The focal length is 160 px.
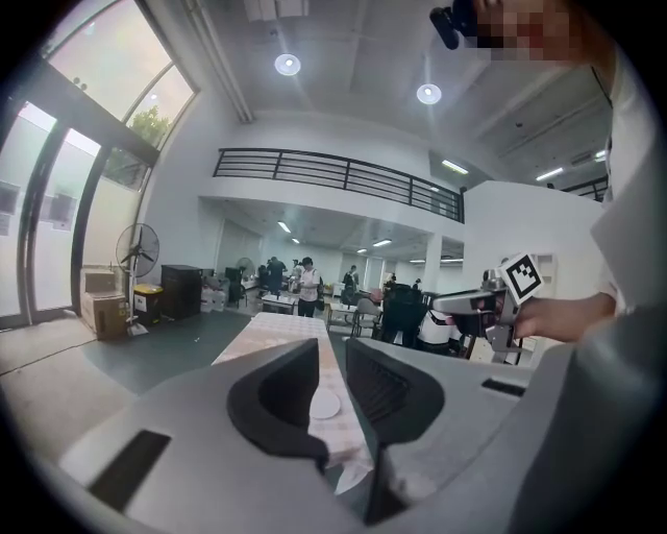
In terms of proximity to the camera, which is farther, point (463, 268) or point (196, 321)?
point (463, 268)

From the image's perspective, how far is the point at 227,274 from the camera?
4.273 metres

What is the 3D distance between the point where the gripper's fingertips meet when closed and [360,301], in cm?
276.0

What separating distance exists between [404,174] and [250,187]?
3463 mm

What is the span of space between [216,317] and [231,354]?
2652mm

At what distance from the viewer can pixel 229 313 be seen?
3.014m

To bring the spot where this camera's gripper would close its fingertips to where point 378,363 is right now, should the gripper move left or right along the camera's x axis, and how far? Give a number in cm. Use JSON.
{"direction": "right", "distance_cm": 2.0}

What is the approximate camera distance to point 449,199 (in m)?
3.274

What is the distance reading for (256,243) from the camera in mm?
5429

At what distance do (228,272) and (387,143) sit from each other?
5693 mm

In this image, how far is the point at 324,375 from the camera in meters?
0.620

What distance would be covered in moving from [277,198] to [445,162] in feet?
14.898

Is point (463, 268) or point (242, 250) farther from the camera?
point (242, 250)

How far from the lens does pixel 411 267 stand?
205.18 inches

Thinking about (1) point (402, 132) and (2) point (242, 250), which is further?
(2) point (242, 250)

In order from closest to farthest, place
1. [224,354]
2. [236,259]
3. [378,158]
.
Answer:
1. [224,354]
2. [378,158]
3. [236,259]

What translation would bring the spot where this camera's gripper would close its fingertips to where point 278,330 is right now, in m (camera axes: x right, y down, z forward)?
(-0.371, 0.440, 0.923)

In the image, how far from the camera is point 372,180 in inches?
125.22

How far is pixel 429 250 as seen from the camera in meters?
3.202

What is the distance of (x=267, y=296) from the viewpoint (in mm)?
3012

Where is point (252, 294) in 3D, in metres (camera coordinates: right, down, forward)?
(-2.665, 1.163, 5.035)

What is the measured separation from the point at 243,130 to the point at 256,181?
1893 millimetres

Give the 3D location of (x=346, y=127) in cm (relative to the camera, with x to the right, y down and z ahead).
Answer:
(41.6, -328.4, 314.2)

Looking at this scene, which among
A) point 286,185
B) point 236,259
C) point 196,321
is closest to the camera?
point 196,321

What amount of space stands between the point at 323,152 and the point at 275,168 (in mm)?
1129

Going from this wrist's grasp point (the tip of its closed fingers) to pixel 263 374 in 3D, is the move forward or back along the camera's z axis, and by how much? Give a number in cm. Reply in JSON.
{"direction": "back", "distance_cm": 4.9}

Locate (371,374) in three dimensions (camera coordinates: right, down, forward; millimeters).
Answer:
(26, 71, 83)
